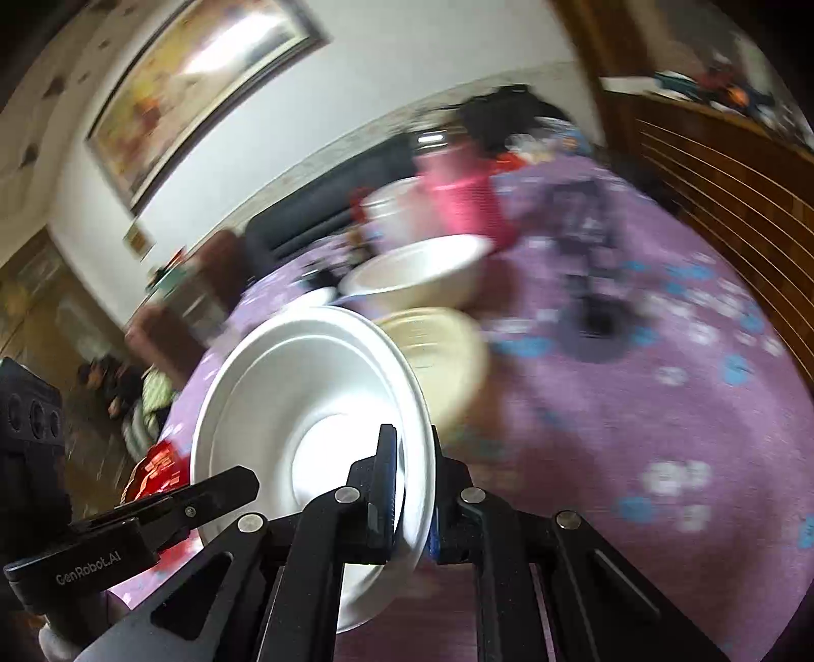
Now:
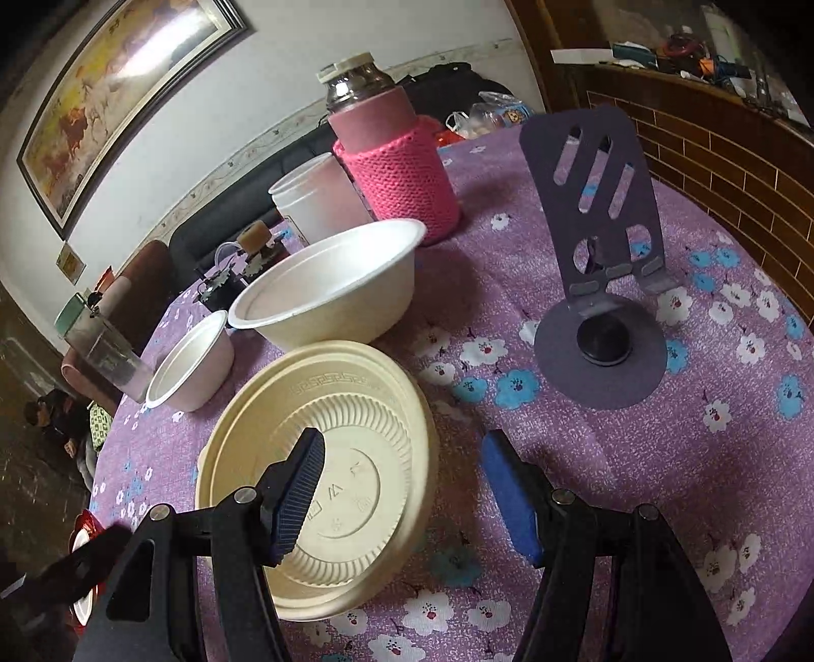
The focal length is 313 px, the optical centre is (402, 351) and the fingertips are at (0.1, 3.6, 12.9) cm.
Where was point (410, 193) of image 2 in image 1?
[480, 217]
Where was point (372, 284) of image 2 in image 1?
[451, 276]
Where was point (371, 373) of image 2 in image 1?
[445, 329]
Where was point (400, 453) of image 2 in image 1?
[458, 378]
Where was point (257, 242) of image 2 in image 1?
[360, 239]
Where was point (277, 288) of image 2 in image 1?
[382, 271]
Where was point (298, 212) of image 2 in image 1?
[390, 222]
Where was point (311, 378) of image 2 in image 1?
[403, 332]
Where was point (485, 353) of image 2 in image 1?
[518, 326]
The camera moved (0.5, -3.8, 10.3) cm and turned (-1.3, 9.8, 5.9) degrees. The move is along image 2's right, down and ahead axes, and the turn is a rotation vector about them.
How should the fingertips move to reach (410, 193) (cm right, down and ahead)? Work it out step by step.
Match in image 1: (480, 217)
Lens distortion: too large to triangulate
Depth by eye ≈ 23.2 cm
Right of the camera ≈ 0.7 cm
Down from the camera ≈ -12.9 cm
Offset = (right, down, depth) - fingertips = (0.7, -12.9, 23.2) - (0.1, 3.6, 12.9) = (0.6, -16.5, 10.3) cm
Between the fingers? no
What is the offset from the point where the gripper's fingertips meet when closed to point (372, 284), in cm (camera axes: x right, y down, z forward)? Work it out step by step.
Match in image 1: (451, 276)
Lens distortion: small
Corrected for the turn = (451, 276) rotated by (1.3, -9.8, -5.9) degrees = (389, 267)
Shift in x = 389 - 372 = 17 px
Pixels from centre = 389 - 402 = -13 px
Depth = (focal length × move right - pixels from centre × move ahead) / shift = (313 × 0.5 - (-13) × 10.3) / 17 = (156.5 - (-133.9)) / 17 = 290.4 / 17 = 17.1 cm
Right of the camera = (x - centre x) × depth / focal length = (372 - 402) × 17.1 / 313 = -1.6 cm
Down from the camera = (y - centre y) × depth / focal length = (284 - 351) × 17.1 / 313 = -3.7 cm
Offset = (right, down, depth) - fingertips = (-1.6, -3.7, 17.1) - (0.1, 3.6, 12.9) = (-1.7, -7.3, 4.2) cm
Between the fingers? no
